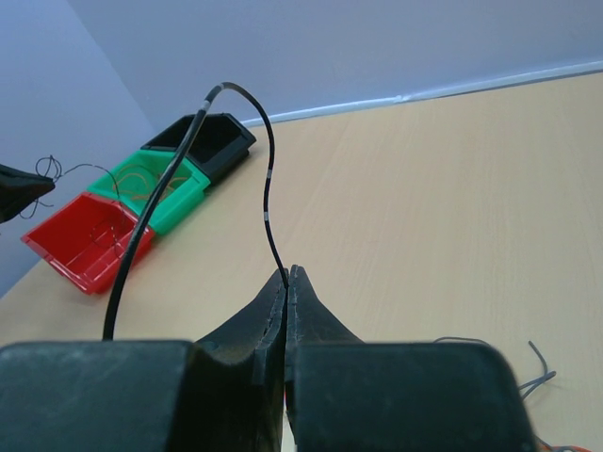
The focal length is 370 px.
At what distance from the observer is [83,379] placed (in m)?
0.032

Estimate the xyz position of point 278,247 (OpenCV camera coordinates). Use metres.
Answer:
(-0.031, 0.023, 0.461)

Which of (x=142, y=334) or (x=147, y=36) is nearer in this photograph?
(x=142, y=334)

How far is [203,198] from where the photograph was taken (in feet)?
2.030

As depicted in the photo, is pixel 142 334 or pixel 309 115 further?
pixel 309 115

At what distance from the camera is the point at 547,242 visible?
0.333 metres

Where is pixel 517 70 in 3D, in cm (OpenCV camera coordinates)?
(32.5, -24.1, 55.9)

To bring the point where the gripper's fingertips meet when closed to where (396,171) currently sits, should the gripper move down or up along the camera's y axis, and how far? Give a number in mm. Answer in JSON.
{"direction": "up", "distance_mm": 94}

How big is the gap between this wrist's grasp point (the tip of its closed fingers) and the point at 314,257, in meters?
0.277

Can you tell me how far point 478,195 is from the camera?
40.6cm

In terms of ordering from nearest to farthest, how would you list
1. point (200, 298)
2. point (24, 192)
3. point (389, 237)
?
point (389, 237) < point (200, 298) < point (24, 192)

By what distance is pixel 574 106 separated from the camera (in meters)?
0.457

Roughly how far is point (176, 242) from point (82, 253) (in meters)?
0.201

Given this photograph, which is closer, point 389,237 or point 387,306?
point 387,306

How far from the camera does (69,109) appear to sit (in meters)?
0.765

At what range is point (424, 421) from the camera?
30 mm

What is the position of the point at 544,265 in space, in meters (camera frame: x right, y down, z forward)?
(0.208, 0.031, 0.318)

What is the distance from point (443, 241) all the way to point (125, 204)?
17.08 inches

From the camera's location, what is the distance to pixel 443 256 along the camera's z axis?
1.189 ft

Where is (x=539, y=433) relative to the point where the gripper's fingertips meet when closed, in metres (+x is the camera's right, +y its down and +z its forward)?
(0.156, 0.111, 0.085)

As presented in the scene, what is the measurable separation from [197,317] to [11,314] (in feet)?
1.184

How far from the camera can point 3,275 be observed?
2.181ft

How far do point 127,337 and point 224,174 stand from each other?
313 mm

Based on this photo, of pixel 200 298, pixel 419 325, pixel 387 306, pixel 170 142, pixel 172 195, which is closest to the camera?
pixel 419 325

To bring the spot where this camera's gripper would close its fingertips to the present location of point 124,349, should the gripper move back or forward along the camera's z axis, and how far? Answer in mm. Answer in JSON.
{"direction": "back", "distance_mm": 115}

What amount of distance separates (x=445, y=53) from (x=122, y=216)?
55.4 cm

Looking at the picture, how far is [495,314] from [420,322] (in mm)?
59
